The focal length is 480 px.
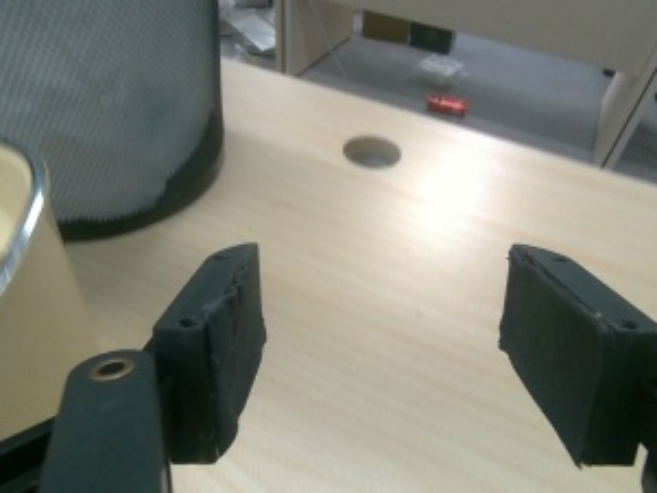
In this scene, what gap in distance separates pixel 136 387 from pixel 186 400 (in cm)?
1.2

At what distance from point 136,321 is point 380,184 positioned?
202mm

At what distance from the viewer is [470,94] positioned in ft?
5.987

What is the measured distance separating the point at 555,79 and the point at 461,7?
81.5 cm

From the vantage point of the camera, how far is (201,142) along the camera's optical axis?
0.344m

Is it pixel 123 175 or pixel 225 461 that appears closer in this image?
pixel 225 461

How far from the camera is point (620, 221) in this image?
0.356 meters

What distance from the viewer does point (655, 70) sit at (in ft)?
4.094

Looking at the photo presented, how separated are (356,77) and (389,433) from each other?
1807mm

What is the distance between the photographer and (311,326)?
0.275 meters

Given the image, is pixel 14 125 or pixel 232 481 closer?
pixel 232 481

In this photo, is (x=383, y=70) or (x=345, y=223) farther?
(x=383, y=70)

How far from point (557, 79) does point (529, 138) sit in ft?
1.784

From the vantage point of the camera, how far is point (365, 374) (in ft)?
0.835

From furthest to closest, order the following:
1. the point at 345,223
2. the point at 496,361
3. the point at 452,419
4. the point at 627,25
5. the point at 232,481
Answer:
the point at 627,25 > the point at 345,223 > the point at 496,361 > the point at 452,419 > the point at 232,481

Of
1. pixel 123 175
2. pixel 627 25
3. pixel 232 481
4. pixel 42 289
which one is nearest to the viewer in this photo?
pixel 42 289

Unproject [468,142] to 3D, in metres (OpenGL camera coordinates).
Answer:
(0.126, 0.093, -0.424)

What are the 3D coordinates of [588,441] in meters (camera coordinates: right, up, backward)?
(0.039, -0.029, -0.070)

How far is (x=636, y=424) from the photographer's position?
0.068 m

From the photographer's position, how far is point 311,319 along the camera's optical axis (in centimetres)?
27.8

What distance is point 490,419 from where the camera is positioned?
239mm

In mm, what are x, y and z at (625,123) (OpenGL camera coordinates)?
(882, 367, -1377)

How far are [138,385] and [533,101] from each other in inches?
79.83
